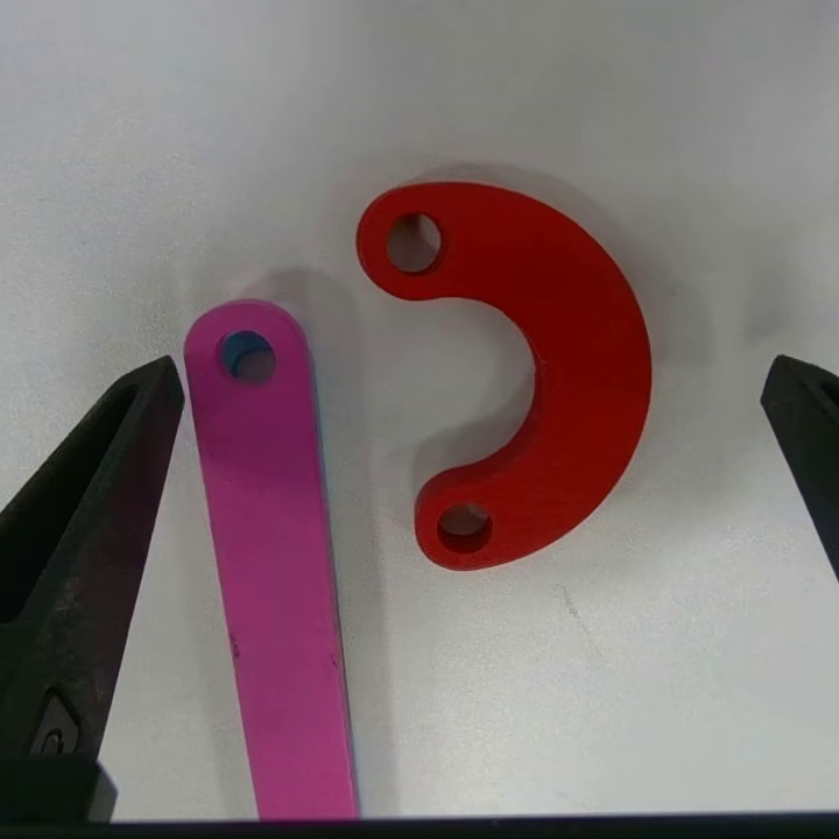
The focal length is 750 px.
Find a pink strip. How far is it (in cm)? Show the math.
Pixel: (272, 548)
Edges: (217, 568), (332, 555)
Apparent span = √((332 − 217)² + (568 − 555)²) = 116 px
Real span ≈ 2.0 cm
Depth = focal length × real span / apparent span = 750 × 2.0 / 116 = 12.9 cm
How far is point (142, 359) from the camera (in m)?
0.130
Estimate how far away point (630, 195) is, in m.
0.123
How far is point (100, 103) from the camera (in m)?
0.117
